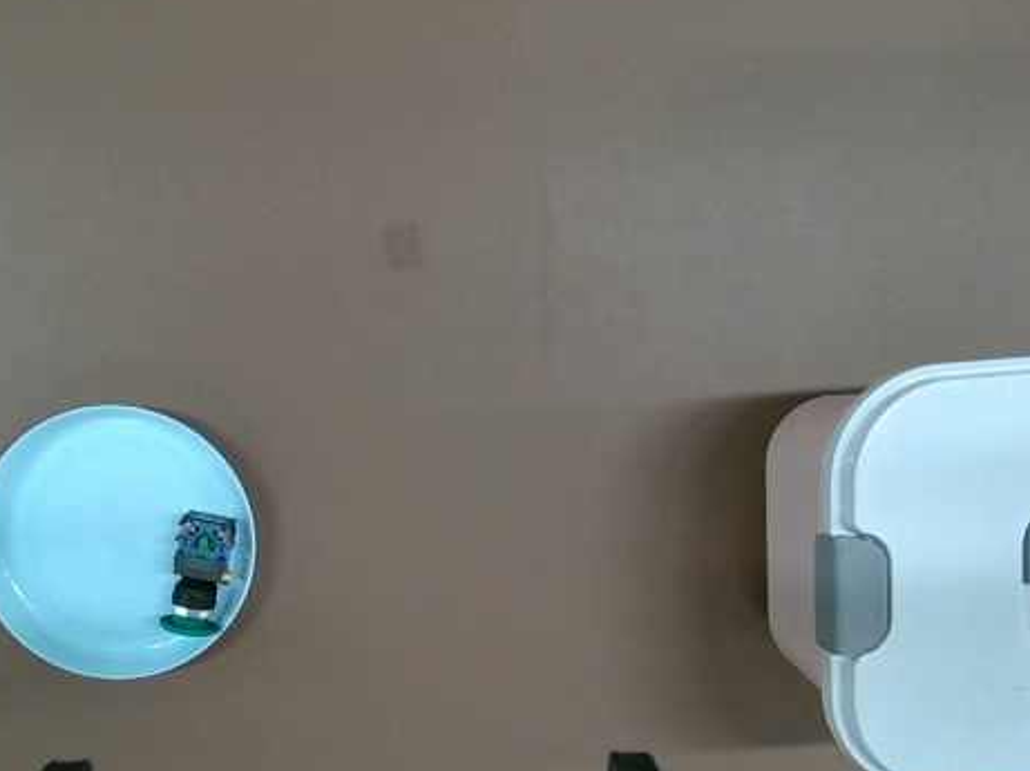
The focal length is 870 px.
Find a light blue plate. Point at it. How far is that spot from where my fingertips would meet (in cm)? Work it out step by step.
Where the fingertips would meet: pixel (357, 770), depth ≈ 16.4 cm
Light blue plate: pixel (83, 501), depth ≈ 58.4 cm
Ahead = object depth - fingertip depth = 58.4 - 16.4 = 42.0 cm
Right of the fingertips ≈ -21.1 cm
Down from the fingertips ≈ -2.3 cm
Total distance = sqrt(ahead^2 + right^2 + down^2) = sqrt(42.0^2 + (-21.1)^2 + (-2.3)^2) = 47.1 cm
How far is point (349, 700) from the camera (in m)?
0.609
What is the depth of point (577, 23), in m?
0.572
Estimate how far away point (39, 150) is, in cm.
56.4
